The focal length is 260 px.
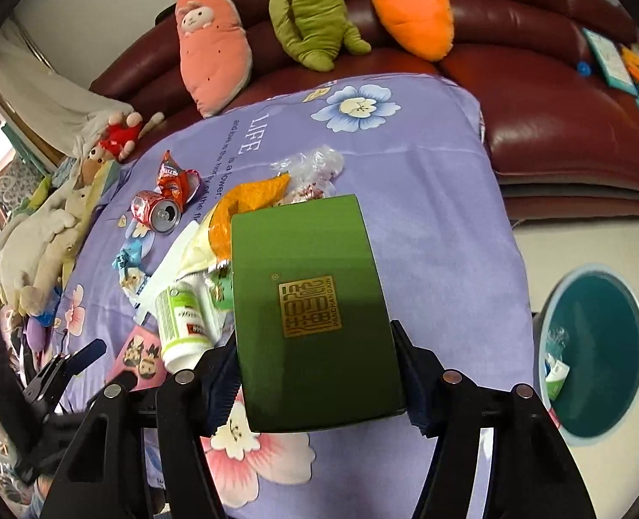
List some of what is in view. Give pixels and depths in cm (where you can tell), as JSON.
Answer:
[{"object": "clear plastic bag", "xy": [315, 163]}, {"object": "dark red sofa", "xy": [537, 112]}, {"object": "orange-yellow wrapper", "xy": [238, 210]}, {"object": "red wrapper", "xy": [174, 176], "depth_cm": 32.3}, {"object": "teal bin", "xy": [597, 352]}, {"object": "red can", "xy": [157, 210], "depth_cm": 32.9}]

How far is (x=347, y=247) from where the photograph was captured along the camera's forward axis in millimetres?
109

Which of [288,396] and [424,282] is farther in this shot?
[424,282]

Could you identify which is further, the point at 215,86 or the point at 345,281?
the point at 215,86

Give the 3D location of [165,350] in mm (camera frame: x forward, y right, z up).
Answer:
(205, -144, -85)

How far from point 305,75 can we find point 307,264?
714mm

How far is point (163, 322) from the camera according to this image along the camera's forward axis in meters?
0.221

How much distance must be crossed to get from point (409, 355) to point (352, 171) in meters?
0.251

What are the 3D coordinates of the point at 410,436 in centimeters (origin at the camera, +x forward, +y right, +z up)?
(16.2, 7.1, -13.7)

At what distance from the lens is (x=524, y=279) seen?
18.9 centimetres

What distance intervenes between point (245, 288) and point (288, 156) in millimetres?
291

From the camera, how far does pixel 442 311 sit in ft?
0.654

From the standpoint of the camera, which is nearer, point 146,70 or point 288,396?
point 288,396

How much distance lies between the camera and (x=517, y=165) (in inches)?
14.97

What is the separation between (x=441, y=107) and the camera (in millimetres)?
311

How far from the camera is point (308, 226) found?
0.374 ft

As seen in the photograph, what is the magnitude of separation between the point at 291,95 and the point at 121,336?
20.07 inches

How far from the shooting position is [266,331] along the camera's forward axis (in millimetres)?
96
